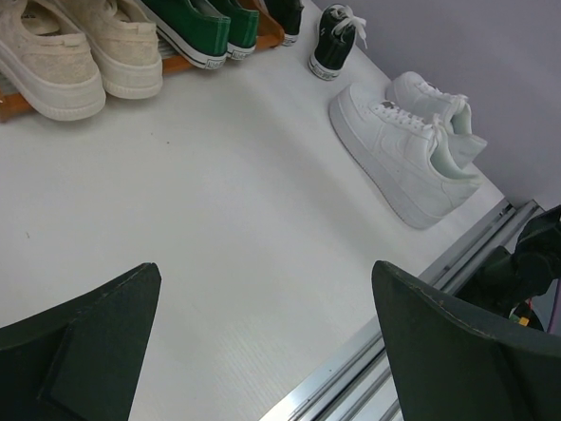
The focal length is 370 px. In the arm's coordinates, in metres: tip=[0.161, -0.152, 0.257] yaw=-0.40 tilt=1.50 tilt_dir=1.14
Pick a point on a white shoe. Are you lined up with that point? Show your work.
White shoe: at (20, 32)
Going straight down, the gripper lands at: (175, 391)
Error right in the picture ≈ -0.212 m
Error up in the picture ≈ 0.293 m
Picture right, in the arm's axes = (cos(yaw), sin(yaw)) = (cos(-0.40), sin(-0.40)) = (0.921, -0.389)
Picture up, in the arm's axes = (-sin(yaw), cos(yaw)) = (0.389, 0.921)
Move = error right · picture right + error up · picture up = -0.212 · (0.921, -0.389) + 0.293 · (0.389, 0.921) = (-0.081, 0.352) m
Goal = tip + move = (0.161, -0.152) + (-0.081, 0.352) = (0.080, 0.200) m
Distance to move = √((-0.081)² + 0.352²) = 0.361 m
Lined up (within 0.02 m)? 0.361 ≥ 0.02, so no
